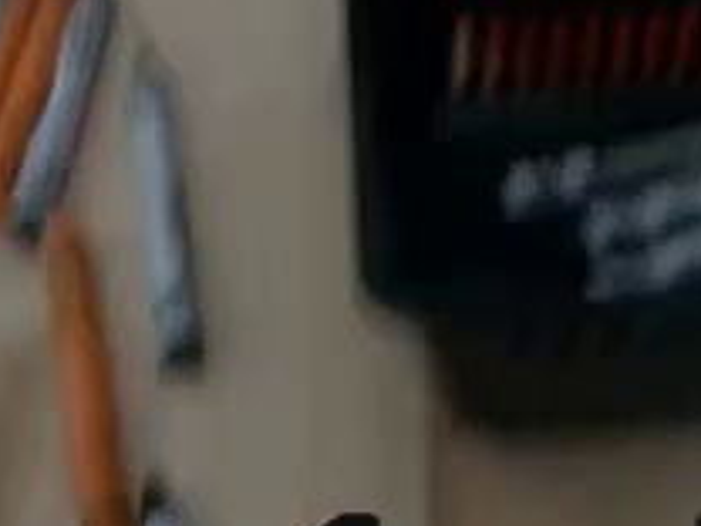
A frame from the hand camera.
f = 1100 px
Measure the spot at x=89, y=241 to the spot at x=581, y=419, straight line. Give it in centimeters. approx 10.9 centimetres
Please determine how far apart the spot at x=375, y=295 and the spot at x=311, y=96 are. Give it in centimeters. Roughly 11.9 centimetres in a straight line.
What distance is the spot at x=311, y=96 from the camera at, in centimeters? Depth: 25.8 centimetres.
Could you tell me how far apart the spot at x=96, y=480 and the spot at x=261, y=322 really are, in centimeters? Close to 4.5 centimetres.
